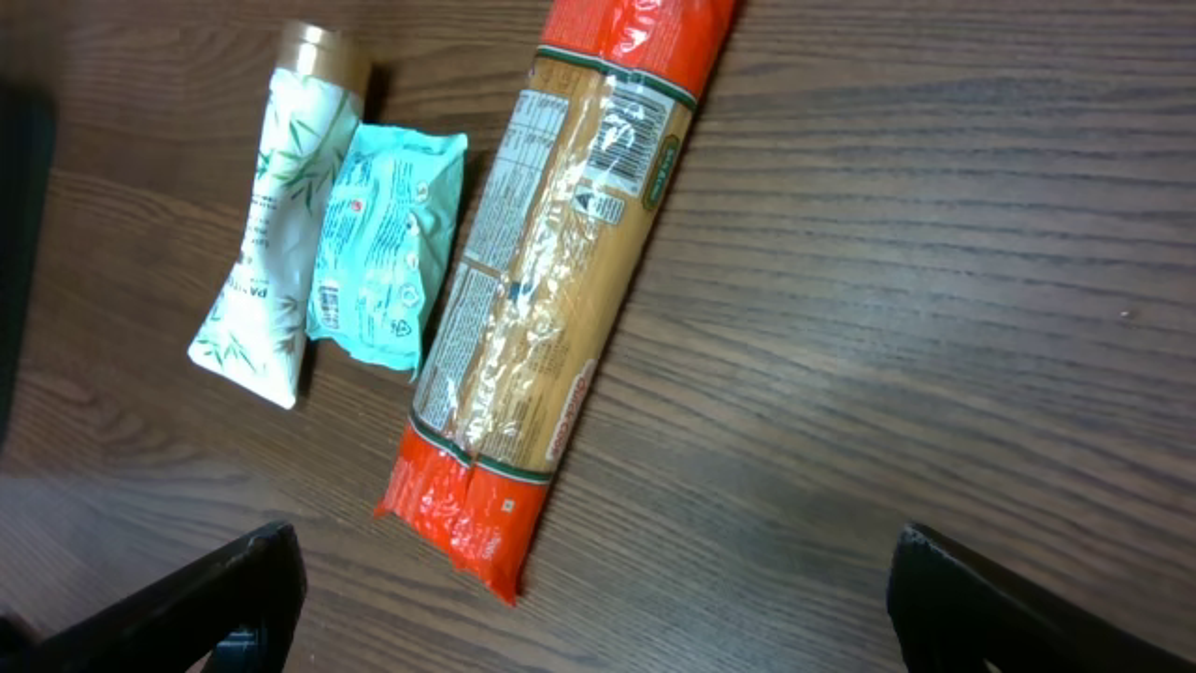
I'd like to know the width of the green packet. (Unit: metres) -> 0.072 meters
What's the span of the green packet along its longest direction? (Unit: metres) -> 0.129 meters
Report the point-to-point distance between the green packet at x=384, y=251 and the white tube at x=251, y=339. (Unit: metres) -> 0.105 meters
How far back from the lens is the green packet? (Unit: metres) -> 0.318 meters
